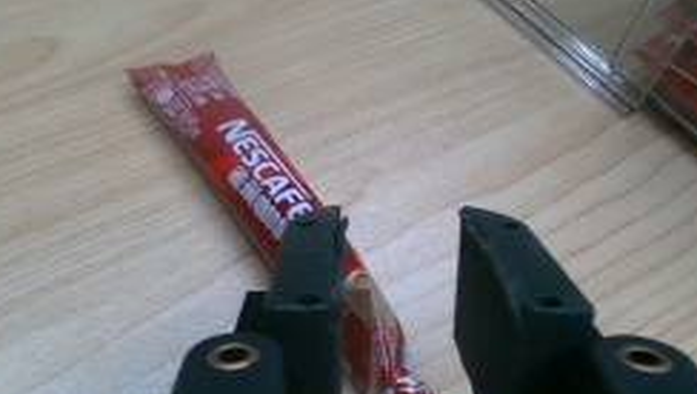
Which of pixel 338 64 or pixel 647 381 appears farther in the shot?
pixel 338 64

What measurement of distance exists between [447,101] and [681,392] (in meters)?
0.150

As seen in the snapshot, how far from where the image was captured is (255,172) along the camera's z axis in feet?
0.493

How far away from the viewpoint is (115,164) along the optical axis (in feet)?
0.530

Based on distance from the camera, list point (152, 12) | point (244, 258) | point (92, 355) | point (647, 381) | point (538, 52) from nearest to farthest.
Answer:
point (647, 381), point (92, 355), point (244, 258), point (152, 12), point (538, 52)

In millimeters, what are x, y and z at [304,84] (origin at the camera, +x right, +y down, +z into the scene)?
(-14, -35, 196)

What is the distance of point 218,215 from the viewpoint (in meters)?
0.157

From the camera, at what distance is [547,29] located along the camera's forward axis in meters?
0.237

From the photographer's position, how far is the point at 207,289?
0.468 ft

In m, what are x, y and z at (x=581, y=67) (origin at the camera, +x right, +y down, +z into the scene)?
(0.084, -0.047, 0.226)

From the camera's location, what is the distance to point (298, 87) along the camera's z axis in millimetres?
194

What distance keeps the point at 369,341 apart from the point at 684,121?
14.6cm

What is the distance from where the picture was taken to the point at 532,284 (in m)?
0.079

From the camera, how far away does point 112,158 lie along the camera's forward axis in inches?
6.41

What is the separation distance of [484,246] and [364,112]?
0.357 feet

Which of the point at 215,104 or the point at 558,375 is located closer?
the point at 558,375

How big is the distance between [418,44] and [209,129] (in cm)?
9.3

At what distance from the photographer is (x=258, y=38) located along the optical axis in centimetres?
20.6

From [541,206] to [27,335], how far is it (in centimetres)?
13.7

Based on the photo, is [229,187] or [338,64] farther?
[338,64]

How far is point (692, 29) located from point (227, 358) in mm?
182

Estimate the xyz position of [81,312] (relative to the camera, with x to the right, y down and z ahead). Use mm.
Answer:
(-58, 25, 134)

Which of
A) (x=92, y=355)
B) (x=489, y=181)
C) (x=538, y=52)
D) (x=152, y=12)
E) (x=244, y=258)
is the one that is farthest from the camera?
(x=538, y=52)
